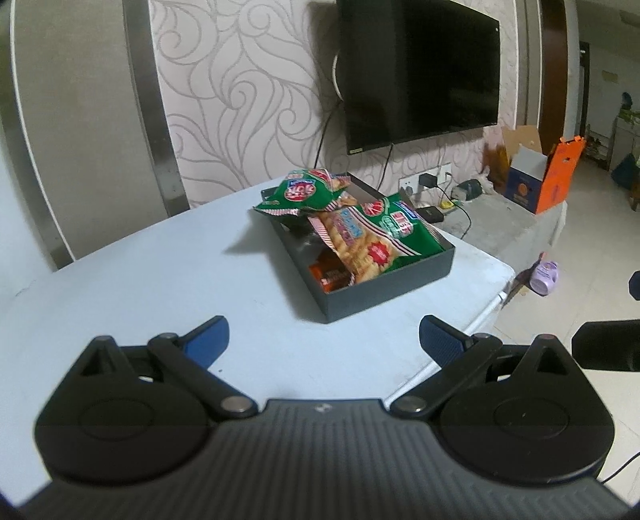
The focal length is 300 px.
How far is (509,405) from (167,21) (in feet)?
2.60

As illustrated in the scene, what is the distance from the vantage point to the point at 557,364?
65 millimetres

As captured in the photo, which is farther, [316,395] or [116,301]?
[116,301]

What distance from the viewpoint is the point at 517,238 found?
3.378 feet

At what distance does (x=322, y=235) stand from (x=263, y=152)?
51.1cm

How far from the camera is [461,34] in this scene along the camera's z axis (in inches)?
32.41

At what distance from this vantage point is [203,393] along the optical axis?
0.209 ft

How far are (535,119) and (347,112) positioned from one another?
1.63 meters

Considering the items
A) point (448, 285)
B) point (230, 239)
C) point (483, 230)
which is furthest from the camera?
point (483, 230)

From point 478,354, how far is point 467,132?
1.42 meters

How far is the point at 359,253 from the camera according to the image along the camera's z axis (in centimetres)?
31.8

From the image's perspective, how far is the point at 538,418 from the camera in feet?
0.14

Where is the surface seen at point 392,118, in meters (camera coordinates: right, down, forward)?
(0.209, -0.396, 0.838)

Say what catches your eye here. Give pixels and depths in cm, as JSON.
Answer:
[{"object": "orange-brown wrapped bar", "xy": [332, 276], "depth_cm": 33.7}, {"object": "shallow black rectangular tray", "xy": [384, 296], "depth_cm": 32.4}]

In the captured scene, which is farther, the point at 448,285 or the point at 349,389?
the point at 448,285

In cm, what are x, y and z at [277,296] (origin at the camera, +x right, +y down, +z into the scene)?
(-5.6, 6.0, 35.3)

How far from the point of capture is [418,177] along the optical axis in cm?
114.3

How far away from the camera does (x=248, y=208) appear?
566 millimetres
